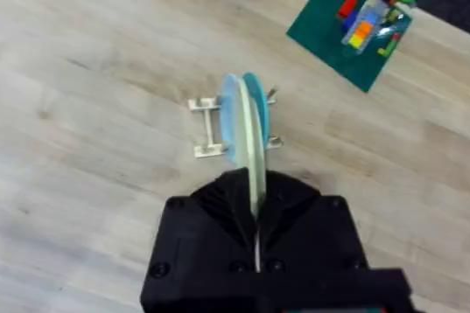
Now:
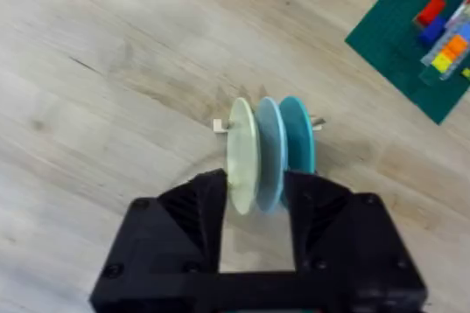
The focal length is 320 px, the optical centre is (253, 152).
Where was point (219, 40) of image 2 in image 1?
[188, 39]
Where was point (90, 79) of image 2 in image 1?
[85, 75]
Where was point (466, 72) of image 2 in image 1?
[380, 50]
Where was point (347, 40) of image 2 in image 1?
[287, 33]
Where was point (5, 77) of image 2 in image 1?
[14, 78]
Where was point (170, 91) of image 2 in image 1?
[151, 81]
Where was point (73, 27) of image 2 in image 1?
[69, 35]
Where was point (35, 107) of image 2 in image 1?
[40, 100]
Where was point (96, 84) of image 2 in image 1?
[91, 79]
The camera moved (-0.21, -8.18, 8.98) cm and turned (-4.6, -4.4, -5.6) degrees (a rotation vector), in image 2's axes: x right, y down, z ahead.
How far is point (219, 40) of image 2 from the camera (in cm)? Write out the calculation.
In image 1: (188, 39)
Lens distortion: small
With the camera's turn undone = (188, 39) rotated by (4.6, 4.4, 5.6) degrees = (224, 6)
Parallax in y = 6 - 40 = -34 px
Pixels from centre = 6 - 152 = -146 px
Depth = (focal length * move down - pixels from centre * move ahead) / parallax = (320 * (-8.18) - (-146) * 8.98) / (-34) = (-2617.6 - (-1311.08)) / (-34) = -1306.52 / (-34) = 38.4 cm
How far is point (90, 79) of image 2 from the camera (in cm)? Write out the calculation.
In image 1: (85, 75)
Lens distortion: small
With the camera's turn undone = (85, 75) rotated by (4.6, 4.4, 5.6) degrees = (121, 36)
Parallax in y = 36 - 79 = -43 px
Pixels from centre = 36 - 152 = -116 px
Depth = (focal length * move down - pixels from centre * move ahead) / parallax = (320 * (-8.18) - (-116) * 8.98) / (-43) = (-2617.6 - (-1041.68)) / (-43) = -1575.92 / (-43) = 36.6 cm
